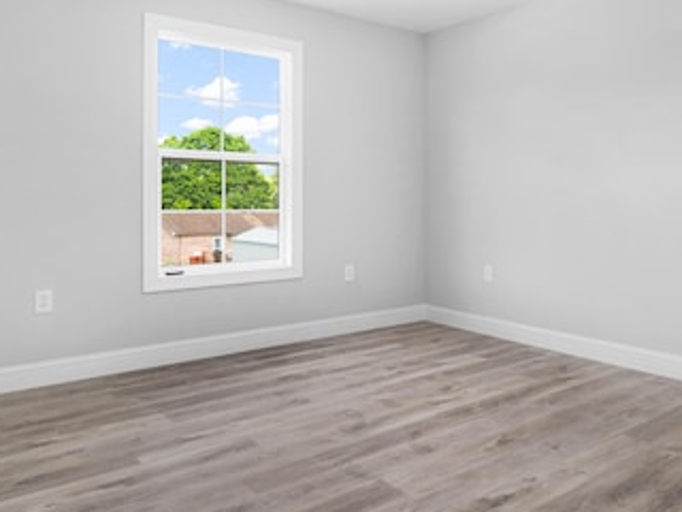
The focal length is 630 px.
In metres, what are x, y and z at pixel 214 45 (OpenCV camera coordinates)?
(-0.86, -1.48, 4.51)

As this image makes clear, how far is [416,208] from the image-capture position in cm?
546

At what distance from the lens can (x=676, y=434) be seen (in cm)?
271

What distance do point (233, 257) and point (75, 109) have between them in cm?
141

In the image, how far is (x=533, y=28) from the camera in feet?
14.1

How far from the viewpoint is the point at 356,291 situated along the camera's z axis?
5202mm

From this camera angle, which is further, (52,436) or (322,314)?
(322,314)

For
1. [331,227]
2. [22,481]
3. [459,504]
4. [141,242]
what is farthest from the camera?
[331,227]

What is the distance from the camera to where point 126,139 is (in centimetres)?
419

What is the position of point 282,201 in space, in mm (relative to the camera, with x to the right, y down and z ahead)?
(-410, -426, 4911)

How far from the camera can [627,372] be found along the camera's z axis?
3689mm

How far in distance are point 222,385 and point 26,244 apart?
135 centimetres

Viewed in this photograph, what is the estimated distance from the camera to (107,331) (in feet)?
13.9

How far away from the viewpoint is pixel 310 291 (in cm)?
498

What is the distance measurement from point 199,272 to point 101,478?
80.2 inches

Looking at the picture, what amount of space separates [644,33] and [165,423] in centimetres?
344

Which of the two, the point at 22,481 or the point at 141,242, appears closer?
the point at 22,481

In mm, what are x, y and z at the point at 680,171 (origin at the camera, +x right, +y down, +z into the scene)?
(2011, -491, 3389)

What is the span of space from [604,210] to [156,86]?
3.01 meters

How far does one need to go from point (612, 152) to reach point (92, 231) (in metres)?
3.26

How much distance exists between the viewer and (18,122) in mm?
3878

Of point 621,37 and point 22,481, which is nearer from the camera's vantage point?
point 22,481

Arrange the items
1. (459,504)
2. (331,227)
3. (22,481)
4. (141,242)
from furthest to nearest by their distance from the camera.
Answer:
(331,227), (141,242), (22,481), (459,504)
